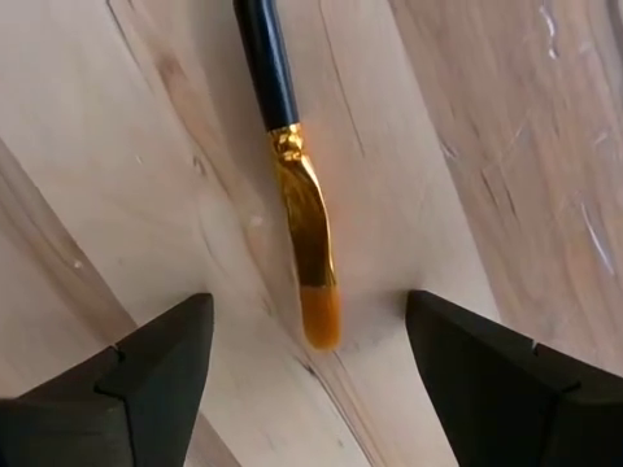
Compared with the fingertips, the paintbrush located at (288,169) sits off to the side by 0.8 cm left.
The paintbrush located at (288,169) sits 8.8 cm from the camera.
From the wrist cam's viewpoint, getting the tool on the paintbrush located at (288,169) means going up.
